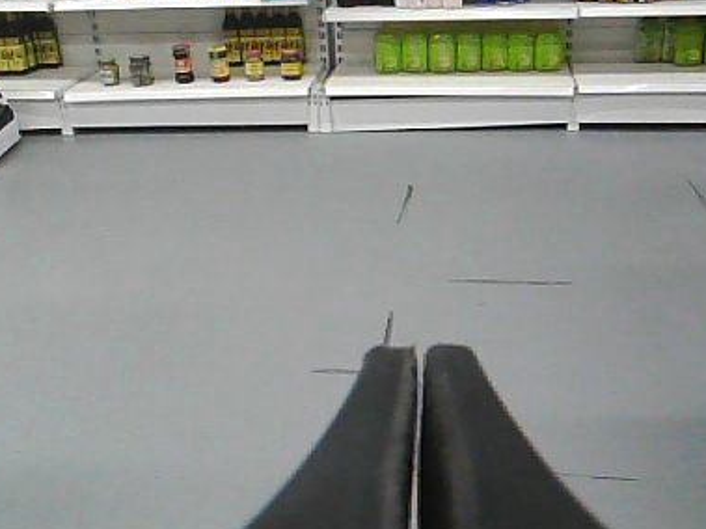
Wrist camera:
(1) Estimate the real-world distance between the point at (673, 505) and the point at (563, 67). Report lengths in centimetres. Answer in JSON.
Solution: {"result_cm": 212}
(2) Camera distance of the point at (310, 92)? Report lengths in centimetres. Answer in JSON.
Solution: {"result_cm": 330}
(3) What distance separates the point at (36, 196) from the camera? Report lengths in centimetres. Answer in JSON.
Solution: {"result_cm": 294}
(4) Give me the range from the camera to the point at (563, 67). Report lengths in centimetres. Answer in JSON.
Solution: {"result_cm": 329}
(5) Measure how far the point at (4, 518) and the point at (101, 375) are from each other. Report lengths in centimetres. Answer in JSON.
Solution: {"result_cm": 41}
